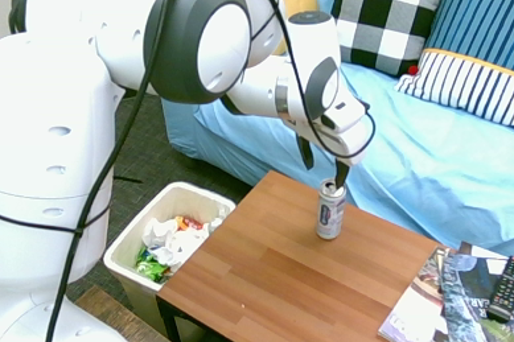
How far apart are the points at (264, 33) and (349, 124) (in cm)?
34.8
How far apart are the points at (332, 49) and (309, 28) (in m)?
0.054
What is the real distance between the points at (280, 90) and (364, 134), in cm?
19.7
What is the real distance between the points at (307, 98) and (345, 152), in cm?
18.2
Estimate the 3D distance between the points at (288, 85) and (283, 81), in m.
0.010
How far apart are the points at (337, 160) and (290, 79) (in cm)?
24.5
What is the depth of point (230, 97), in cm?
81.4
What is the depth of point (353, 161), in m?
0.918
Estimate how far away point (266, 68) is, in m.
0.793
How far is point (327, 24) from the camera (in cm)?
79.7
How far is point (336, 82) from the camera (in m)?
0.815
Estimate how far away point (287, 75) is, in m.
0.775
